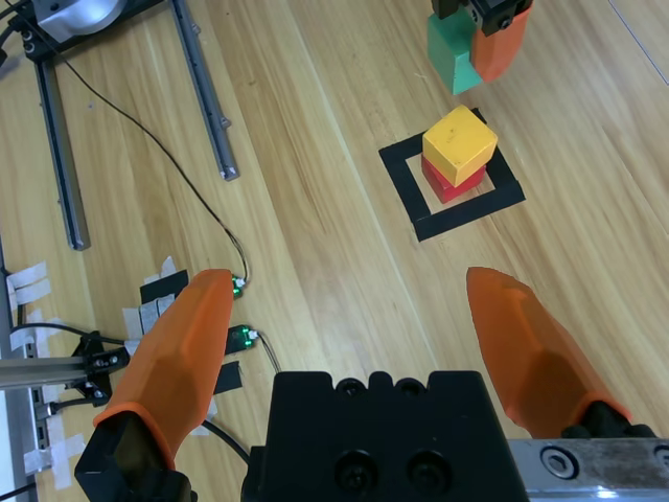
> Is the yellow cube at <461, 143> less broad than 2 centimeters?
nope
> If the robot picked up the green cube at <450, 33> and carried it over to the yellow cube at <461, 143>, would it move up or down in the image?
down
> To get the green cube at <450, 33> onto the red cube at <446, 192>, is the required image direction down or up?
down
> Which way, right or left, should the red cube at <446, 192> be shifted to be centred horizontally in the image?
left
